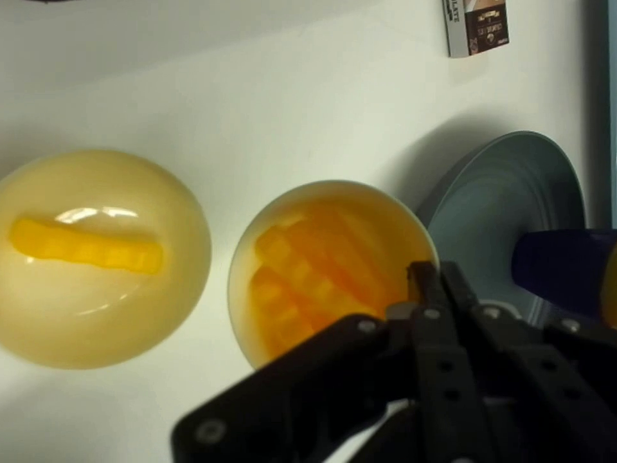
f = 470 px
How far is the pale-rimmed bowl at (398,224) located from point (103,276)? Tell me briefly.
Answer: The pale-rimmed bowl at (398,224) and point (103,276) are 11.6 cm apart.
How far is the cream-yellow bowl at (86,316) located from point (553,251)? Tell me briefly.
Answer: The cream-yellow bowl at (86,316) and point (553,251) are 34.7 cm apart.
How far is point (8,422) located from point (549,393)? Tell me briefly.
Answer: Point (8,422) and point (549,393) are 21.5 cm apart.
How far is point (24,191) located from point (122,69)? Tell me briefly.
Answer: Point (24,191) and point (122,69) are 7.2 cm apart.
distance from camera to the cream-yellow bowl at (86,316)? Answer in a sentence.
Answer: The camera's distance to the cream-yellow bowl at (86,316) comes out to 18.8 cm.
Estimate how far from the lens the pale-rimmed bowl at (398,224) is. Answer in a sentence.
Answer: The pale-rimmed bowl at (398,224) appears at a camera distance of 16.3 cm.
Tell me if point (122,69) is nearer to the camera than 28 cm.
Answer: yes
